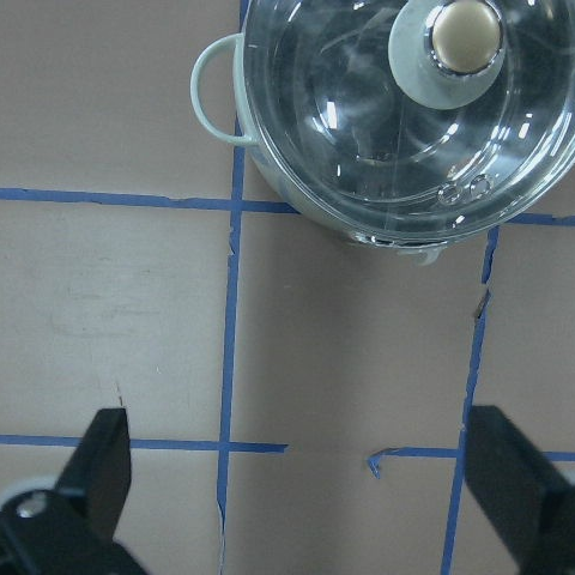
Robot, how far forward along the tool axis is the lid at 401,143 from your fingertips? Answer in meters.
0.319
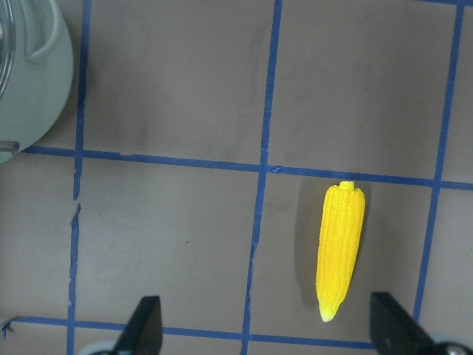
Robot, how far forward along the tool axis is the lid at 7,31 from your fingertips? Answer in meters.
0.163
